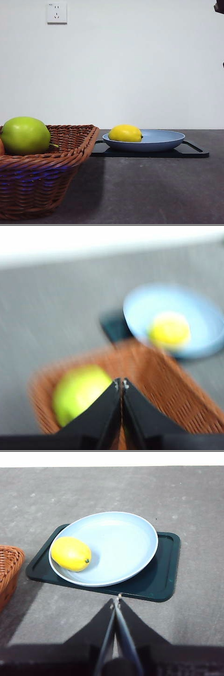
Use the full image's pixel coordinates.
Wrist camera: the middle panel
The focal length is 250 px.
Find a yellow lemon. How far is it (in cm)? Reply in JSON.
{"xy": [170, 329], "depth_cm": 43.6}
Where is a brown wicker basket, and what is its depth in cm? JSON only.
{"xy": [161, 380], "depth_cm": 36.2}
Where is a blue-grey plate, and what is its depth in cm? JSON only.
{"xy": [206, 321], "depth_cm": 53.8}
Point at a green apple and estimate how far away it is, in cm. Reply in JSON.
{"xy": [79, 391], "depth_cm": 27.7}
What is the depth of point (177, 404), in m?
0.338
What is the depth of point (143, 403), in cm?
10.1
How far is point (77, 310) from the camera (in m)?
0.538
